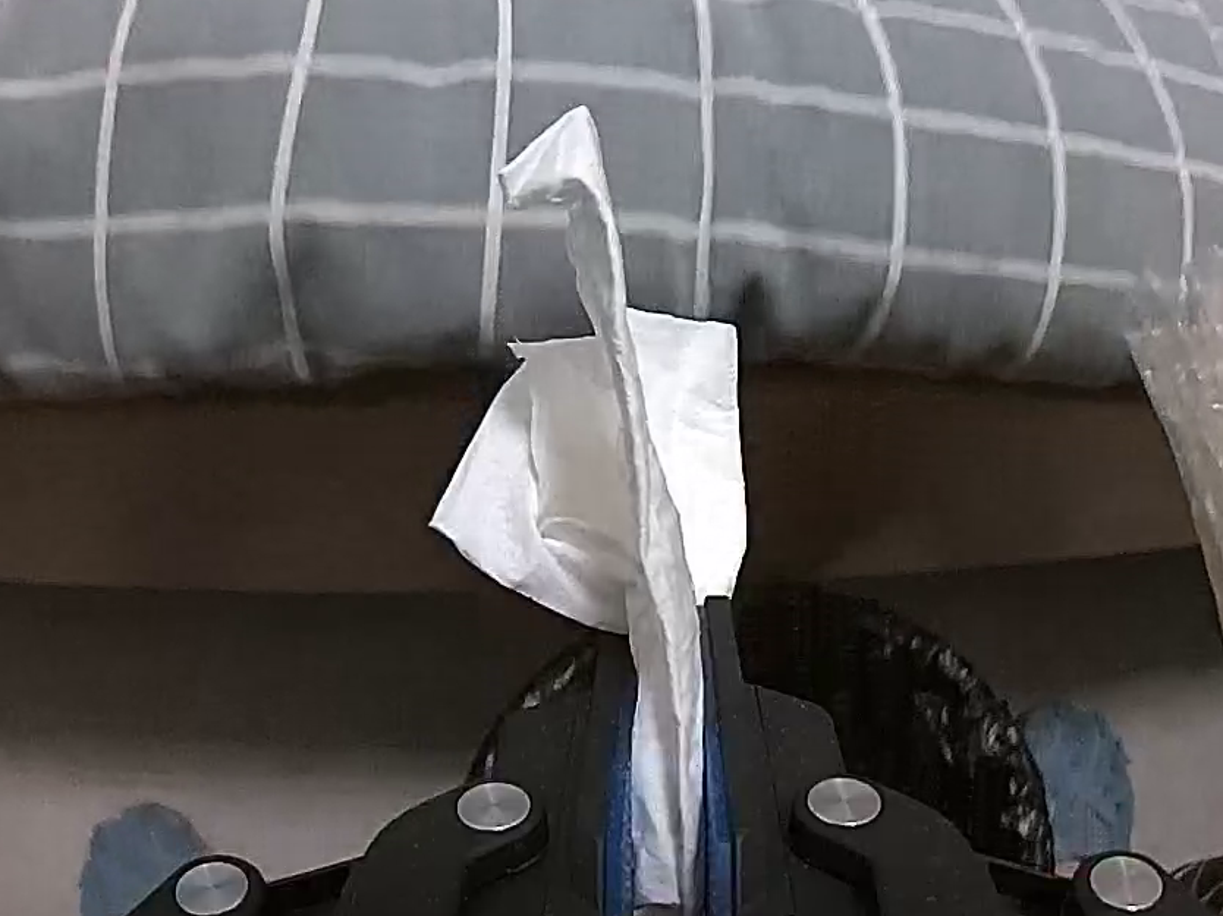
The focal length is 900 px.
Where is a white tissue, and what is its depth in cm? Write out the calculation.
Position in the image: (591, 494)
Endpoints: (431, 521), (741, 560)
Size in the image = √((741 - 431)² + (560 - 521)²) = 312 px
Real size ≈ 4.4 cm
Distance = focal length · real size / size in the image = 900 · 4.4 / 312 = 12.7 cm
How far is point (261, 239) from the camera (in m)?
0.185
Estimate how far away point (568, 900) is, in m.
0.066
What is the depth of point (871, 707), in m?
0.445
